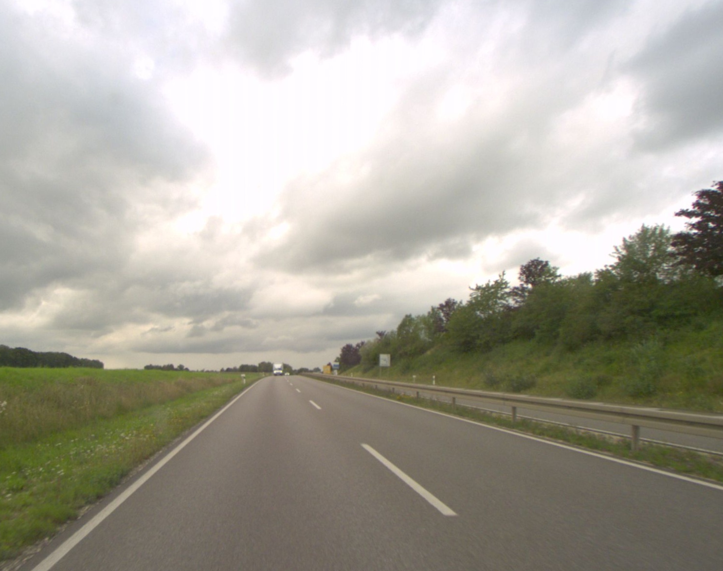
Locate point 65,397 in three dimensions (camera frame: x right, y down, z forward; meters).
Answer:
(-9.30, 3.37, 12.00)

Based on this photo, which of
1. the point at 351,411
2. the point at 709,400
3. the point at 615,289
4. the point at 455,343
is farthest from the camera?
the point at 455,343

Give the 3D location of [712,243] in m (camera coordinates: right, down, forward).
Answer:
(20.59, -1.91, 33.36)

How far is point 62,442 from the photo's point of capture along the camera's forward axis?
8992 mm

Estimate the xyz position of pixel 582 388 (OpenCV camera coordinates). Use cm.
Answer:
(1275, 647, 2937)

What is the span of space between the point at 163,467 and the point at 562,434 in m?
8.91

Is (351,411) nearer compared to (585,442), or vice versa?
(585,442)

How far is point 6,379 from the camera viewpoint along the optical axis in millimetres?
11616

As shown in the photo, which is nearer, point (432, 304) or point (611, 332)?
point (611, 332)

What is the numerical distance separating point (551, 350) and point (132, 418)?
36.9 metres

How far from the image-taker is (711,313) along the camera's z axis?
32.1m

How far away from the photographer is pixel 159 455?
24.9ft

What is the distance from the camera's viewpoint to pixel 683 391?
78.3 ft

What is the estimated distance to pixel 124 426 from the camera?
39.2ft

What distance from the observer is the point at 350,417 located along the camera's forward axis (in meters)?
13.9

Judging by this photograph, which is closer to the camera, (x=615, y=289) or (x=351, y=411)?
(x=351, y=411)

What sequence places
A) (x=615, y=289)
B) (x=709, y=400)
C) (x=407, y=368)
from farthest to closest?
1. (x=407, y=368)
2. (x=615, y=289)
3. (x=709, y=400)

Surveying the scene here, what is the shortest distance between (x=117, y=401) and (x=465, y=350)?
1850 inches

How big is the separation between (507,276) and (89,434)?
2094 inches

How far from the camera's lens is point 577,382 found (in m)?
29.5

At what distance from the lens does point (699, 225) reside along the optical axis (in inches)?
1259

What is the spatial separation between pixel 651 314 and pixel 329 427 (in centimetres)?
3032

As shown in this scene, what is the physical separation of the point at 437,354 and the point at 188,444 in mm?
62877
